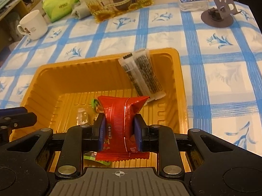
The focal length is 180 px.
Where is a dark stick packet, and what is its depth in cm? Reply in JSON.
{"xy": [141, 74], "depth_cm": 27.7}
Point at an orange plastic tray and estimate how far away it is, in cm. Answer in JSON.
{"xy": [95, 60], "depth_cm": 31.0}
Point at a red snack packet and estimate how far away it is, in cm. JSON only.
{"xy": [122, 125], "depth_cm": 13.4}
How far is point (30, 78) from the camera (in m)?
0.447
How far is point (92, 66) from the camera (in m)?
0.316
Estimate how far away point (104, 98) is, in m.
0.152
